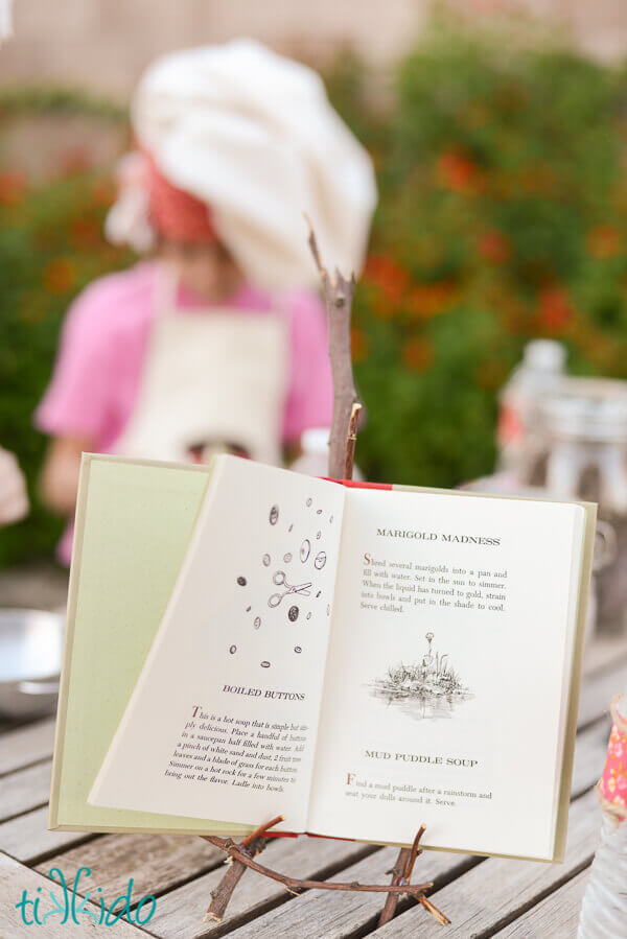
From the camera, how far is the blurred child seen at column 211, row 271, in centimeters? Round it. Answer in JSON. -> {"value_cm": 150}
i need the depth for the twig easel
Report lengths in centimeters. Round it. Answer in JSON. -> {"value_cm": 83}
If I drew a straight line from the open book seen at column 323, row 661 to the white head wrap seen at column 254, row 159, how long would it be, in centimeters? Round it. Answer in JSON. -> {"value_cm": 70}
Let me know the depth of the open book. Report lengths in centimeters. Round it. Answer in JSON. -> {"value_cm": 80}
Hey, which is nearer the camera, the book page seen at column 236, row 657 or the white head wrap? Answer in JSON. -> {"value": "book page"}
From where this photo was taken, how far away is pixel column 327, row 714, in centimeters? Round it. Answer in JSON. -> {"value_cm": 81}
How far from the camera would you say the pink shirt seen at column 122, row 353 is, in centimeters? Round it. Answer in JSON. -> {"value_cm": 153}
